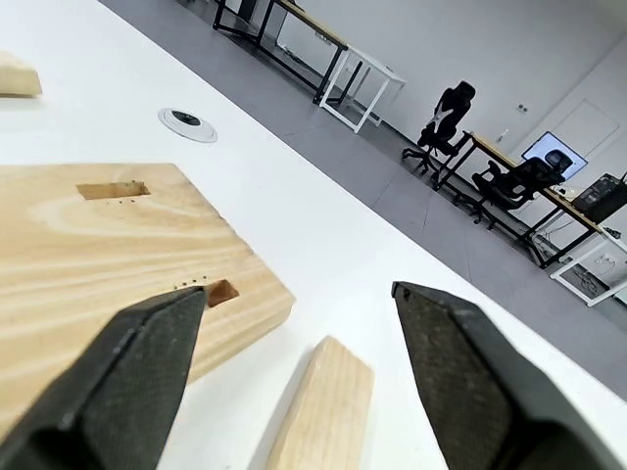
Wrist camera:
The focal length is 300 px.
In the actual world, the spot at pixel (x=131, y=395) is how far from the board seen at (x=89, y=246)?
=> 11 centimeters
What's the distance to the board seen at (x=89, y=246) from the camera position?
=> 14 centimeters
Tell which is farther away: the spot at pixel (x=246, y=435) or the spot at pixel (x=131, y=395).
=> The spot at pixel (x=246, y=435)
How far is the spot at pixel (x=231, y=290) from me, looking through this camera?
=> 16 centimeters
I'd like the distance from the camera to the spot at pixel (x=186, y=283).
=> 15 centimeters
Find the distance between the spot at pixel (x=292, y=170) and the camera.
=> 36 centimeters
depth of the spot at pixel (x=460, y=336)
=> 6 centimeters
